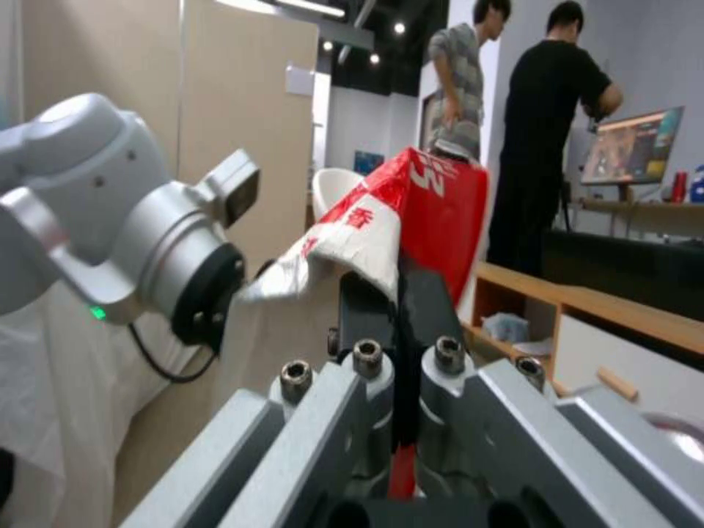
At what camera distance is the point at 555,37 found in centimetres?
215.3

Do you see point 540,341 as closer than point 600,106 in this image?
Yes

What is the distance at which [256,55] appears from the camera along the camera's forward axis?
3.586 metres

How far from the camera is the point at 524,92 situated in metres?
2.123

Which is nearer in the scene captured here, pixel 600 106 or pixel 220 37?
pixel 600 106

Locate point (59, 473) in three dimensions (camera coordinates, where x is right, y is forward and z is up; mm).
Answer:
(-427, 516, -225)

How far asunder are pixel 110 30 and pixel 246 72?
3.881 feet

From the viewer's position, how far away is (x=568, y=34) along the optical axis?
6.980ft

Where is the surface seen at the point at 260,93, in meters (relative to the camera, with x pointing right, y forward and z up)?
(-0.938, 3.616, 1.317)

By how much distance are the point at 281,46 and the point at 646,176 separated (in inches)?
126.47

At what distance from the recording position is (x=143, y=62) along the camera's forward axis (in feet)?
10.726

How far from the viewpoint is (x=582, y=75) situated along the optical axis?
1979 millimetres

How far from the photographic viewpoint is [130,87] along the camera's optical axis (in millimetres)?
3250

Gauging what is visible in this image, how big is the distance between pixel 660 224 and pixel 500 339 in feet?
4.876

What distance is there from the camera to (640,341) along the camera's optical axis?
3.186 feet

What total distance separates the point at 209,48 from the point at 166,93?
529mm

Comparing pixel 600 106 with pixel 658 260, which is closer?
pixel 658 260

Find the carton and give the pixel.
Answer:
[433,199]
